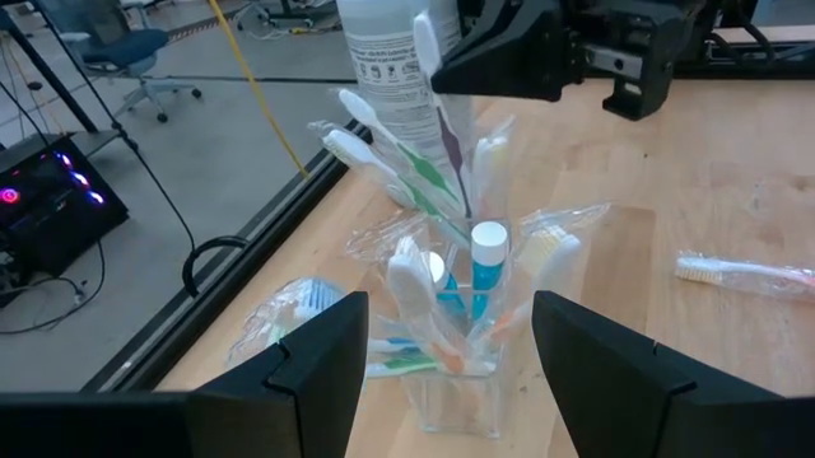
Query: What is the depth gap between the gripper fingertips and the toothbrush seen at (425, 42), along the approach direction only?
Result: 16.4cm
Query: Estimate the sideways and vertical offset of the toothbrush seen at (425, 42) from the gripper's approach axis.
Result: 0.2cm left and 7.8cm up
